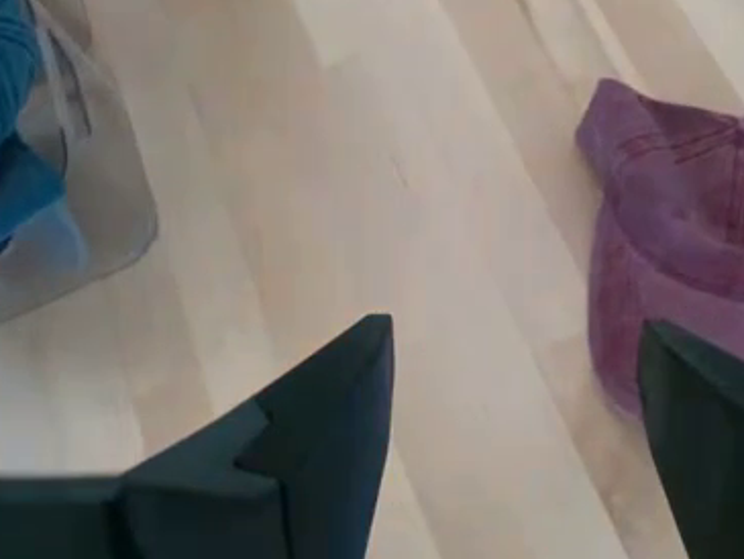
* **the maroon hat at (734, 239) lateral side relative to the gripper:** right
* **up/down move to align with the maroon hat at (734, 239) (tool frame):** down by 7 centimeters
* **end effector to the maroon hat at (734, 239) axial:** 24 centimeters
